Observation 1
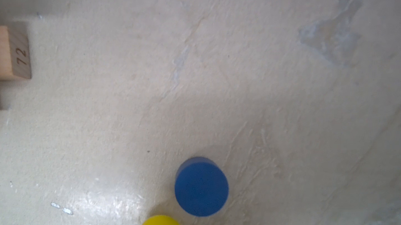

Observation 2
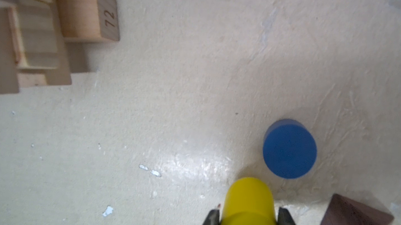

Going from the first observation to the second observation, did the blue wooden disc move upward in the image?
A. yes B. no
A
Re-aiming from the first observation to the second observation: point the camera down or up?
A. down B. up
A
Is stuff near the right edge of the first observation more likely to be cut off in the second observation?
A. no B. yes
B
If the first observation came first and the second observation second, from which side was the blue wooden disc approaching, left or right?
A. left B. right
A
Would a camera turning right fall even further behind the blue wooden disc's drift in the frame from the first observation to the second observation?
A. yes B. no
B
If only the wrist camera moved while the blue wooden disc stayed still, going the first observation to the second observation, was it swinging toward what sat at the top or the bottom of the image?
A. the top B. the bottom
B
